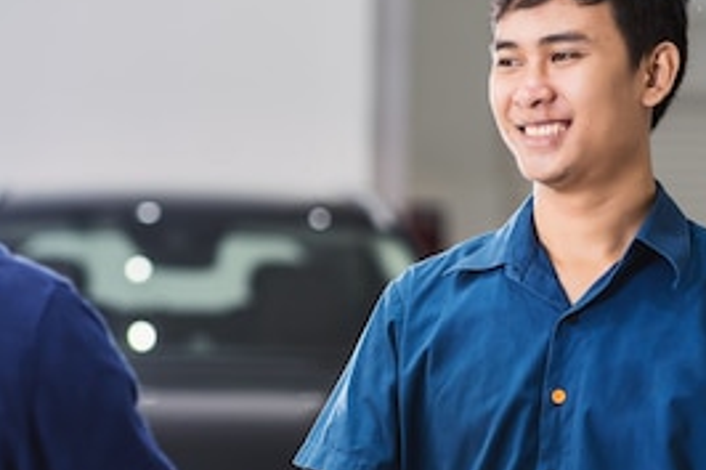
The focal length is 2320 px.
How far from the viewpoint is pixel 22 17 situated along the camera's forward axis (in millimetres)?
9448

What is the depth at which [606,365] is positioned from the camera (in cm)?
233

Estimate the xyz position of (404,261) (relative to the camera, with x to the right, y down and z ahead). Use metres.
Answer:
(0.13, 0.07, 5.73)

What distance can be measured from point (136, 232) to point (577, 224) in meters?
3.49

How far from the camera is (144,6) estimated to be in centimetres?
937

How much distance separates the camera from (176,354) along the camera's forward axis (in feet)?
18.1

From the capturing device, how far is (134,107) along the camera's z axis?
9397 mm

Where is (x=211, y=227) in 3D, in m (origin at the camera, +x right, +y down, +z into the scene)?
(-0.36, -0.02, 5.85)

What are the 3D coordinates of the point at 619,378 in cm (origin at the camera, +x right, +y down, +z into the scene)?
(27, 14, 232)

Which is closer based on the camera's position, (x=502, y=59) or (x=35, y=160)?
(x=502, y=59)

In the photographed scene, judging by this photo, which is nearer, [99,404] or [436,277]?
[99,404]

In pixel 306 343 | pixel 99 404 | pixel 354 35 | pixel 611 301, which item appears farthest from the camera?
pixel 354 35

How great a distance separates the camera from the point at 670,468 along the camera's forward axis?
2.26 meters

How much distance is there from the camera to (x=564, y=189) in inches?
95.4

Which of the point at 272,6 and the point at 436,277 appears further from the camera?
the point at 272,6

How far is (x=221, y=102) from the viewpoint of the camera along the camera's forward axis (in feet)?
30.7

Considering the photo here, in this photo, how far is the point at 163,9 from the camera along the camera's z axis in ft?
30.7

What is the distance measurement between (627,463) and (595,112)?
36cm

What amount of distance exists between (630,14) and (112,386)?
892 millimetres

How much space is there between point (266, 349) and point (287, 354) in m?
0.06

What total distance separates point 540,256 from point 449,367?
15 cm

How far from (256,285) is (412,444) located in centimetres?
338

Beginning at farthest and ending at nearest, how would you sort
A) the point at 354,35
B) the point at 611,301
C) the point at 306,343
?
1. the point at 354,35
2. the point at 306,343
3. the point at 611,301
